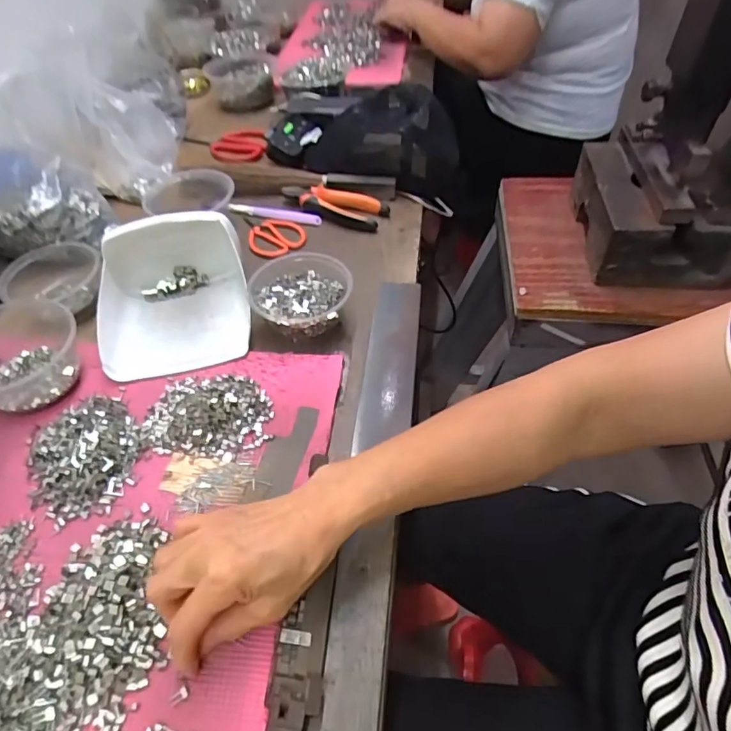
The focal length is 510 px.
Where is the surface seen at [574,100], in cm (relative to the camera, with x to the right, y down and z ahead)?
(44.8, -56.9, 110.6)

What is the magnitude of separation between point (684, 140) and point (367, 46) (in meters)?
0.759

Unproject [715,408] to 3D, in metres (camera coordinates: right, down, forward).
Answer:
(0.209, 0.026, 0.315)

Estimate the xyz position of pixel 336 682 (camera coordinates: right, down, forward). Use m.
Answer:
(-0.019, 0.207, 0.335)

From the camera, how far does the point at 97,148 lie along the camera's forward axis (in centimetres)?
70.4

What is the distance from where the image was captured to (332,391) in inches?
18.77

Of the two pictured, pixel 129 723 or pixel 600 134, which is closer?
pixel 129 723

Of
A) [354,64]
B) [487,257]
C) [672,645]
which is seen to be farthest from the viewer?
[354,64]

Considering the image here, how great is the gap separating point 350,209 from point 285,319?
252 mm

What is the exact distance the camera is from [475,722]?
44.4cm

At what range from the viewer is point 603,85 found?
1081 millimetres

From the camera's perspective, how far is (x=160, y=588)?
314mm

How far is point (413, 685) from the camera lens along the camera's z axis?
1.565ft

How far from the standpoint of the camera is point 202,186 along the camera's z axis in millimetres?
690

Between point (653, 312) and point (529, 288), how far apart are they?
0.452ft

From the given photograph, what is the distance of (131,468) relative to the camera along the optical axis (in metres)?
0.426

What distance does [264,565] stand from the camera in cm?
30.4

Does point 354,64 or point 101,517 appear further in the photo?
point 354,64

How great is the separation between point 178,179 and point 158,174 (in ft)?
0.346

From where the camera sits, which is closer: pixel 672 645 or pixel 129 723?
pixel 129 723

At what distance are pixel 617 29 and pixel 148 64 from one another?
2.893 ft

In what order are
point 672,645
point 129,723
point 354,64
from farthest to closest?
point 354,64, point 672,645, point 129,723

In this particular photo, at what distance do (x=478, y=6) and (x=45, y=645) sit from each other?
3.940 feet
